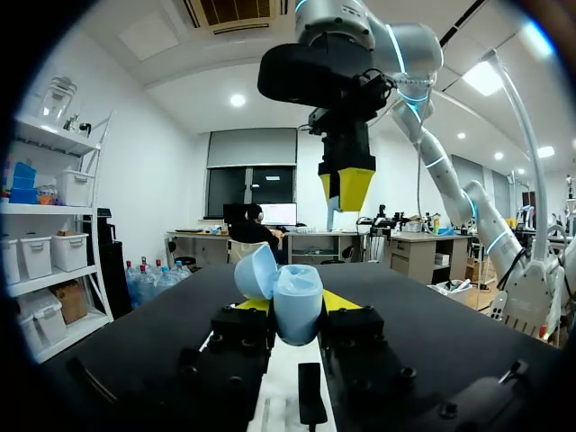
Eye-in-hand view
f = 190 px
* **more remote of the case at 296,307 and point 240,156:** point 240,156
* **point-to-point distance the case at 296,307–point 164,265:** 2.78 m
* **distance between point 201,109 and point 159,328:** 2.81 m
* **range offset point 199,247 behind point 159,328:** 2.44 m
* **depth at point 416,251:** 1.56 m
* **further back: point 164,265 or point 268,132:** point 268,132
